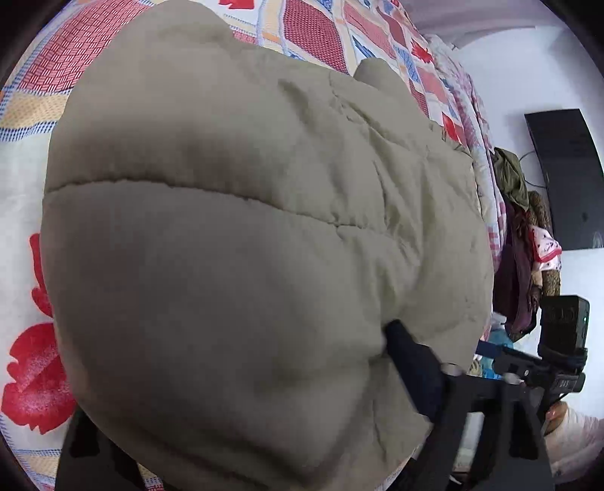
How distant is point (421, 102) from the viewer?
370 mm

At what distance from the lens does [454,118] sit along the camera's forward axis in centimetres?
51.7

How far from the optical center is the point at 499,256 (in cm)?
60.0

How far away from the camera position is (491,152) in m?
0.63

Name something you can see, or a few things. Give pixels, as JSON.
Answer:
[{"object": "dark panel", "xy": [563, 178]}, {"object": "patterned bedspread", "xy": [34, 189]}, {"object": "khaki padded jacket", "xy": [234, 234]}]

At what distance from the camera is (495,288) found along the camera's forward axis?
0.59 meters

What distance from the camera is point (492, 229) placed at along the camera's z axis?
0.62 meters

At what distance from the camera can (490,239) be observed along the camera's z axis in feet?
2.03

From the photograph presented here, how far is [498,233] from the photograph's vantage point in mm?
604
